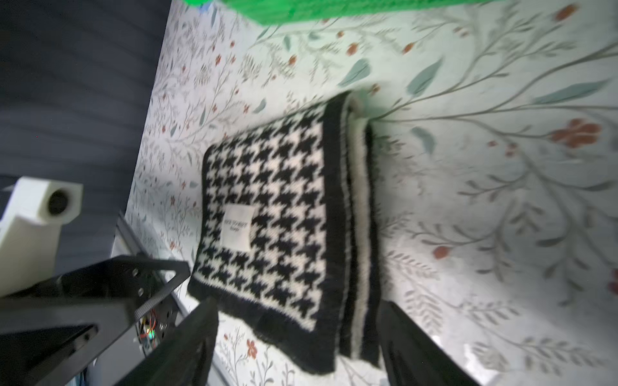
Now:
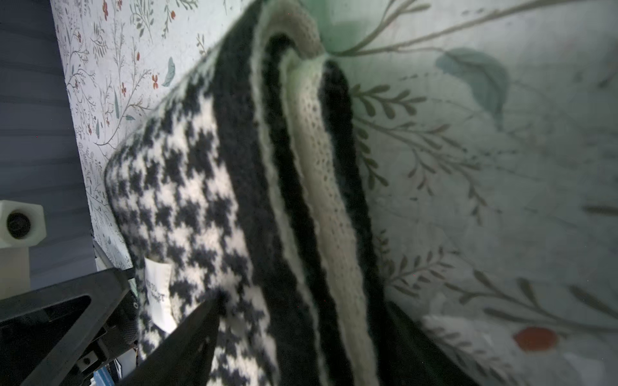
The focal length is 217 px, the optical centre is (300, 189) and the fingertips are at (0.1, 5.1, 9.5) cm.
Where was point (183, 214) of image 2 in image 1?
[281, 174]
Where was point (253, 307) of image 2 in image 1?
[314, 219]
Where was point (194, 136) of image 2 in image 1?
[304, 137]
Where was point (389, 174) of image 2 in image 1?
[385, 175]
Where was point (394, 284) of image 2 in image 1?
[381, 232]
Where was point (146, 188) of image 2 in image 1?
[255, 161]
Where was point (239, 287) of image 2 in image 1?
[306, 211]
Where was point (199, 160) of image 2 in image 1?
[305, 147]
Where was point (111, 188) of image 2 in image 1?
[214, 163]
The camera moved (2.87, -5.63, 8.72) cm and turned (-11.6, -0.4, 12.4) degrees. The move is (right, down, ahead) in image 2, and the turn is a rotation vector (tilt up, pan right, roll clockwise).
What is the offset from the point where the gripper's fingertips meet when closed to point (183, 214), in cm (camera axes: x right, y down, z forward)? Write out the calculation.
In image 1: (281, 174)
Lens distortion: small
Corrected for the turn = (281, 174) rotated by (11.6, 0.4, -12.4) degrees = (274, 133)
Parallax in x = 274 - 183 = 91 px
Pixels from centre = 274 - 300 = -26 px
Depth = (focal length · move right - pixels from centre · move ahead) / parallax = (217 · 2.87 - (-26) · 8.72) / 91 = (622.79 - (-226.72)) / 91 = 849.51 / 91 = 9.3 cm
Right of the camera = (x - centre x) · depth / focal length = (183 - 300) · 9.3 / 217 = -5.0 cm
Down from the camera = (y - centre y) · depth / focal length = (214 - 189) · 9.3 / 217 = 1.1 cm
Offset = (right, down, depth) - fingertips = (-5.0, 1.1, 9.3) - (0.1, 5.1, 9.5) = (-5.1, -4.0, -0.2) cm
Between the fingers? no
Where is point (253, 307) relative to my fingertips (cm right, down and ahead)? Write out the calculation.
In image 1: (314, 219)
Lens distortion: small
Corrected for the turn = (314, 219) rotated by (11.6, 0.4, -12.4) degrees = (317, 171)
Parallax in y = 171 - 307 = -136 px
Pixels from centre = 171 - 189 = -18 px
Depth = (focal length · move down - pixels from centre · move ahead) / parallax = (217 · (-5.63) - (-18) · 8.72) / (-136) = (-1221.71 - (-156.96)) / (-136) = -1064.75 / (-136) = 7.8 cm
Right of the camera ≈ -1.7 cm
Down from the camera ≈ 3.9 cm
Offset = (right, down, depth) - fingertips = (-1.7, 3.9, 7.8) - (0.1, 5.1, 9.5) = (-1.8, -1.2, -1.7) cm
Between the fingers? maybe
